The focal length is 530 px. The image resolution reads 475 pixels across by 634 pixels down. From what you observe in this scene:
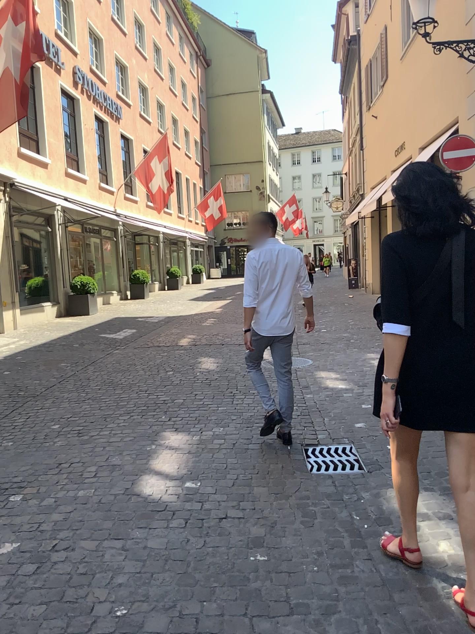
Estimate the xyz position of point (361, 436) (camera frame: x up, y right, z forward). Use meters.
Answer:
(-0.95, 0.97, 4.18)

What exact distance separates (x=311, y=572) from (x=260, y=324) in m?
1.86

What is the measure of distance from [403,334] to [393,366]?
0.41 feet

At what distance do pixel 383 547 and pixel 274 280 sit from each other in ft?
6.35

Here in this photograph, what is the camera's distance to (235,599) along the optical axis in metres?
2.13

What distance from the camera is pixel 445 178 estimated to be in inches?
76.6

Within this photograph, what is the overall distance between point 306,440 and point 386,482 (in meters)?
0.87

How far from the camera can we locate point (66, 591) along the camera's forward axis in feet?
7.32

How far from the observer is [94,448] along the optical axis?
13.1 feet

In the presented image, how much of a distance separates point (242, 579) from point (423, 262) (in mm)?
1513

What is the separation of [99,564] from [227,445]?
1674 mm

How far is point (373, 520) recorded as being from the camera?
2.79 meters

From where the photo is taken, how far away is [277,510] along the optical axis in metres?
2.91

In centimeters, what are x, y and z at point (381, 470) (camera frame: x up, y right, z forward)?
(-104, 95, 353)

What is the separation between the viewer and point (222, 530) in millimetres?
2686

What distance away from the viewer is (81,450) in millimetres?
3971

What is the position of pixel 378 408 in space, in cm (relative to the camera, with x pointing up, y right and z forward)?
(-37, 56, 212)

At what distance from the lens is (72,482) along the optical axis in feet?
11.1
